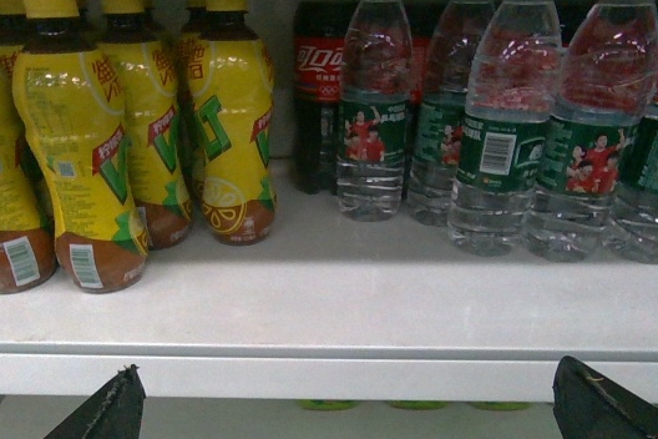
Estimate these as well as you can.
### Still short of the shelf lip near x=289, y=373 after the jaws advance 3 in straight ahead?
Yes.

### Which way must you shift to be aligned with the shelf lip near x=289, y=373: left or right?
left

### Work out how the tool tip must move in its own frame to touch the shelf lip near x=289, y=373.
Left: 0.6 in, then down: 6.0 in, then forward: 7.0 in.

